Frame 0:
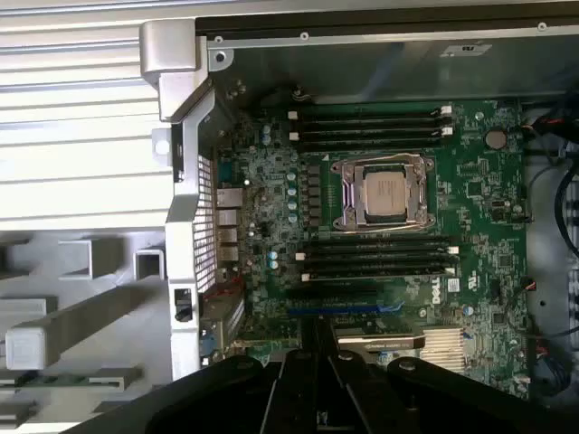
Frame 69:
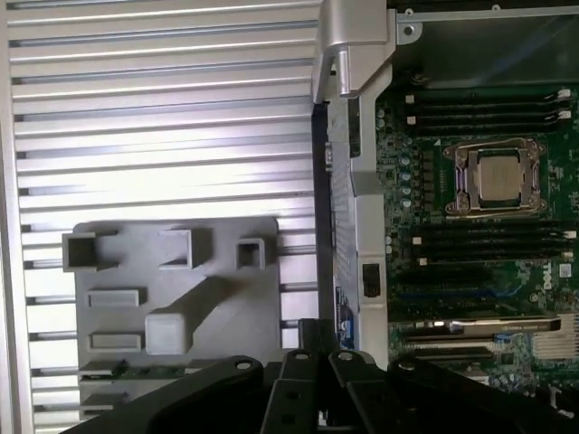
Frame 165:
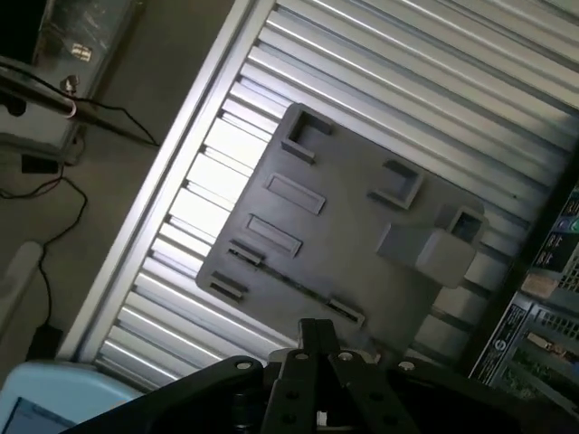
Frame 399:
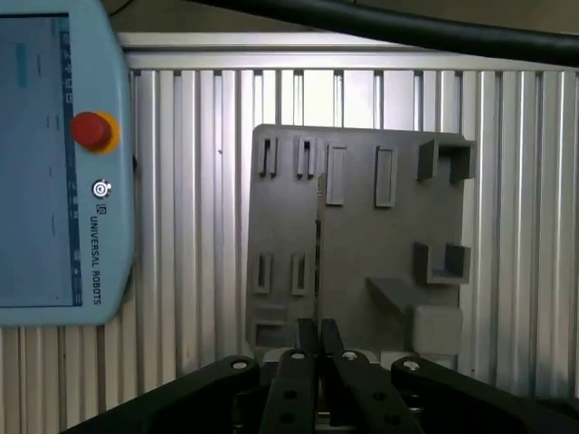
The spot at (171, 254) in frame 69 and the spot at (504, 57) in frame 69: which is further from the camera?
The spot at (171, 254) in frame 69.
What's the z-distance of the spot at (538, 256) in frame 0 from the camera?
349 millimeters.
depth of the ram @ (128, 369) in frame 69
376 millimeters.
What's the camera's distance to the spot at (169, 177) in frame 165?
365 millimeters.
